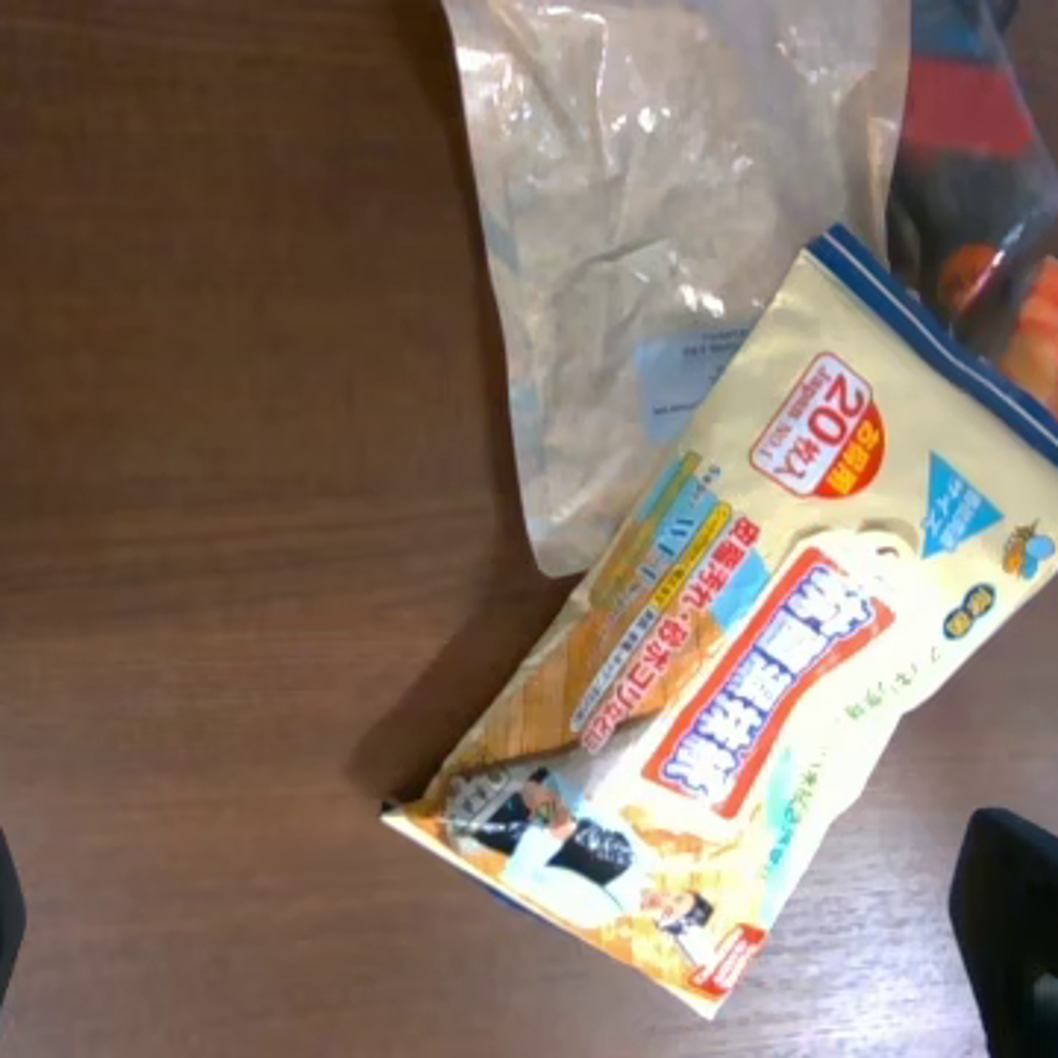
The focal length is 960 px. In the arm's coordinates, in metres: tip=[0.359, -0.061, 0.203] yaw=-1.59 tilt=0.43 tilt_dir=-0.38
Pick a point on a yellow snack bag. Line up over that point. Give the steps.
Yellow snack bag: at (874, 501)
Where the gripper would land: (380, 600)
Gap right in the image ≈ 0.138 m
Gap up in the image ≈ 0.035 m
Image right, in the arm's axes = (cos(yaw), sin(yaw)) = (cos(-1.59), sin(-1.59)) = (-0.019, -1.000)
Image up, in the arm's axes = (-sin(yaw), cos(yaw)) = (1.000, -0.019)
Move = gap right · image right + gap up · image up = 0.138 · (-0.019, -1.000) + 0.035 · (1.000, -0.019) = (0.032, -0.139) m
New position = tip + move = (0.359, -0.061) + (0.032, -0.139) = (0.391, -0.200) m
Distance to move = √(0.032² + (-0.139)²) = 0.143 m
Already lined up (within 0.02 m)? 0.143 ≥ 0.02, so no
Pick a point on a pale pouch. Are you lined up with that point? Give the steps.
Pale pouch: at (683, 121)
Where the gripper would land: (380, 600)
Gap right in the image ≈ 0.088 m
Gap up in the image ≈ 0.148 m
Image right, in the arm's axes = (cos(yaw), sin(yaw)) = (cos(-1.59), sin(-1.59)) = (-0.019, -1.000)
Image up, in the arm's axes = (-sin(yaw), cos(yaw)) = (1.000, -0.019)
Move = gap right · image right + gap up · image up = 0.088 · (-0.019, -1.000) + 0.148 · (1.000, -0.019) = (0.146, -0.091) m
New position = tip + move = (0.359, -0.061) + (0.146, -0.091) = (0.505, -0.152) m
Distance to move = √(0.146² + (-0.091)²) = 0.172 m
Lined up (within 0.02 m)? 0.172 ≥ 0.02, so no
